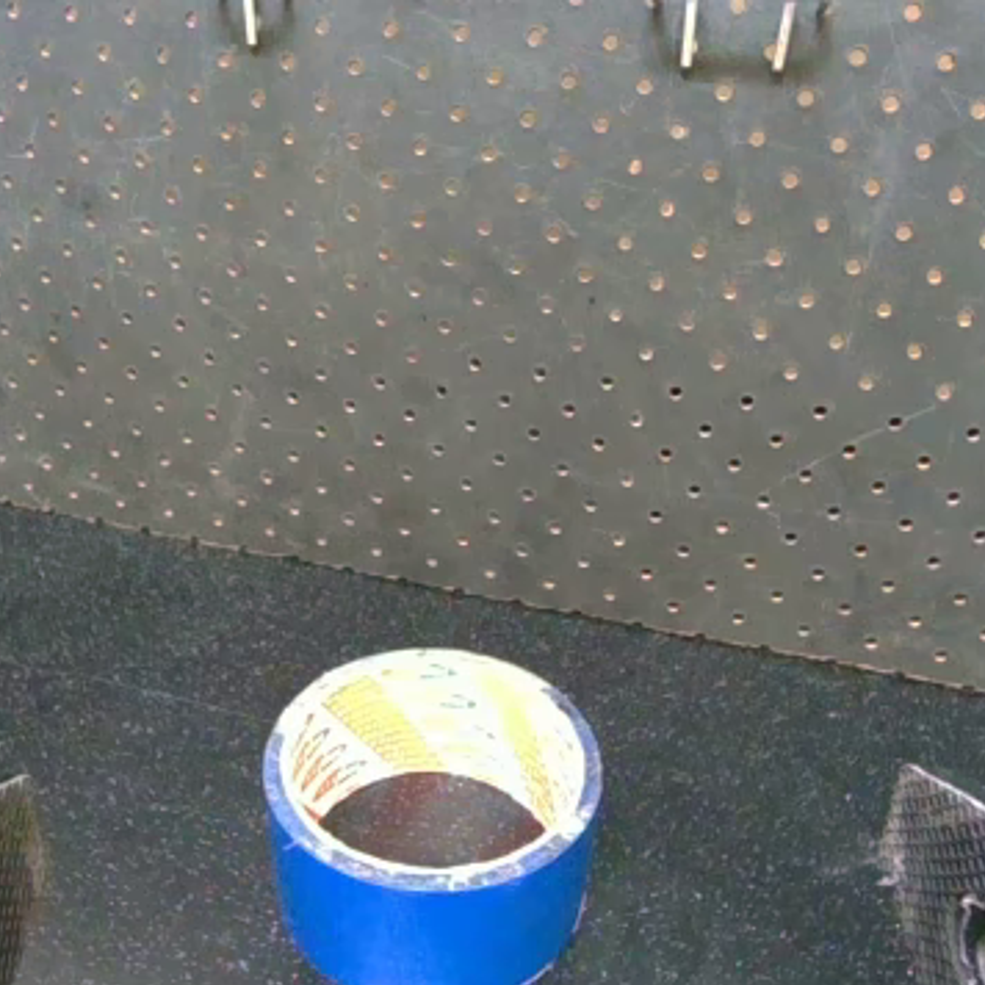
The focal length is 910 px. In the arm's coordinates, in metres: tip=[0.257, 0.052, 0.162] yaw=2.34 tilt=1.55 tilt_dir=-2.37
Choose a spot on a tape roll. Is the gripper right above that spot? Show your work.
Tape roll: pixel (410, 925)
Spot straight below the gripper: below the image
Gap right in the image: about -0.010 m
Gap up in the image: about 0.071 m
Image right, in the arm's axes = (cos(yaw), sin(yaw)) = (cos(2.34), sin(2.34)) = (-0.696, 0.718)
Image up, in the arm's axes = (-sin(yaw), cos(yaw)) = (-0.718, -0.696)
Move = gap right * image right + gap up * image up = -0.010 * (-0.696, 0.718) + 0.071 * (-0.718, -0.696) = (-0.044, -0.057) m
New position = tip + move = (0.257, 0.052) + (-0.044, -0.057) = (0.213, -0.005) m
Length of the move = sqrt((-0.044)^2 + (-0.057)^2) = 0.072 m
Lined up (within 0.02 m)? 0.072 >= 0.02, so no
